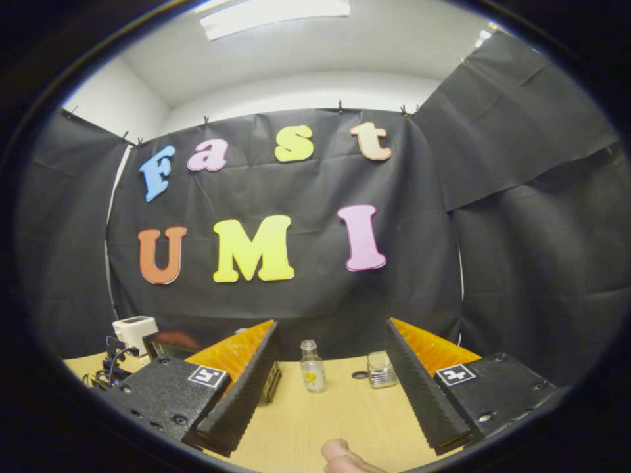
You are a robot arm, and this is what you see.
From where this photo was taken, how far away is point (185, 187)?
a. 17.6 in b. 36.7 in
b. 36.7 in
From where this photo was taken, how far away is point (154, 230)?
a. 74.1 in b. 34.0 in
b. 34.0 in
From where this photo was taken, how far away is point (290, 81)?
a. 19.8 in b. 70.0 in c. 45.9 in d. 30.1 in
c. 45.9 in
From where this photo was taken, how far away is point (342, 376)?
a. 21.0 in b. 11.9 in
a. 21.0 in
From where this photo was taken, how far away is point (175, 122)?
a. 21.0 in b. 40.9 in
b. 40.9 in
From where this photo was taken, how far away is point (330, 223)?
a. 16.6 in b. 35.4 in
b. 35.4 in
